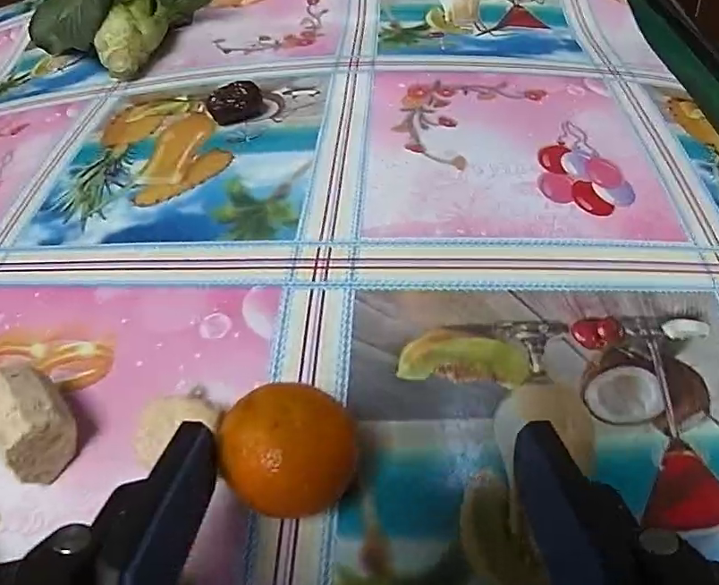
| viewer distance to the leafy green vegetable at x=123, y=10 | 27.6 cm |
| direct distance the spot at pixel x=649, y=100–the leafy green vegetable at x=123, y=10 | 30.1 cm |
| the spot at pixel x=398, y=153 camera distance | 21.8 cm |
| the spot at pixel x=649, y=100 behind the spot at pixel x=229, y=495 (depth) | 11.5 cm |
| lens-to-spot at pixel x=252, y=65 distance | 28.7 cm |
